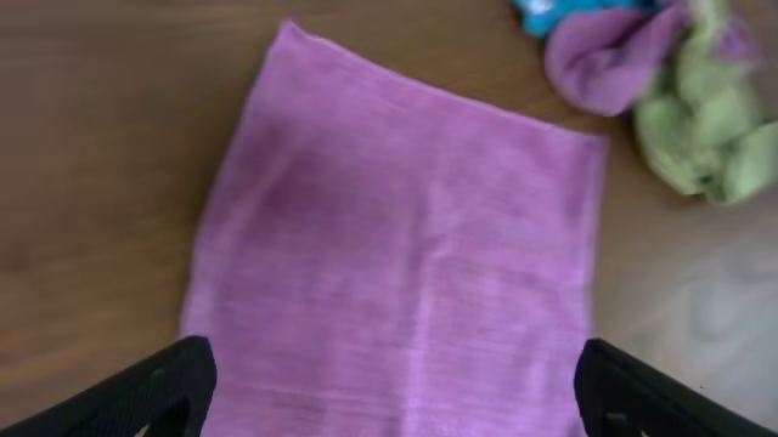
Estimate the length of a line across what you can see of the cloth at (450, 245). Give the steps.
Physical span ≈ 30.7 cm
Edges: (200, 226), (590, 257)
Span in pixels = √((590 − 200)² + (257 − 226)²) = 391 px
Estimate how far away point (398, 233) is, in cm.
29.3
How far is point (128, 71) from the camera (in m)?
0.27
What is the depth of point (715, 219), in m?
0.40
